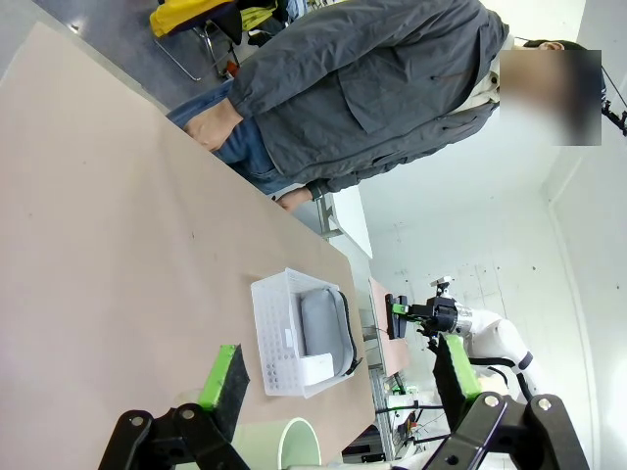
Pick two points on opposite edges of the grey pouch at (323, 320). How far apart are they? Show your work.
Physical size ~ 18.4 cm
Edges: (316, 290), (338, 375)
Size in the image = sqrt((338 - 316)**2 + (375 - 290)**2) = 88 px
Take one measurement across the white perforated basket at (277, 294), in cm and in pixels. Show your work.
Physical size ~ 21.4 cm
Edges: (292, 271), (307, 396)
Size in the image = sqrt((307 - 292)**2 + (396 - 271)**2) = 126 px
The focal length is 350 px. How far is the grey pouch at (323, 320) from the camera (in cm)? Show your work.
Depth = focal length * physical size / size in the image = 350 * 18.4 / 88 = 73.2 cm
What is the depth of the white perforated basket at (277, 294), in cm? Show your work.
Depth = focal length * physical size / size in the image = 350 * 21.4 / 126 = 59.4 cm
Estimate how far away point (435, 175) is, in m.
3.276
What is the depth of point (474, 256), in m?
3.531
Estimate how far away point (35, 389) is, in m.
0.208
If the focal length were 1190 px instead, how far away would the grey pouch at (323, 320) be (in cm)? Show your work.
Depth = focal length * physical size / size in the image = 1190 * 18.4 / 88 = 248.8 cm
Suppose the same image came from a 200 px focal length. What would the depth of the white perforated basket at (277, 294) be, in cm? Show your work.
Depth = focal length * physical size / size in the image = 200 * 21.4 / 126 = 34.0 cm
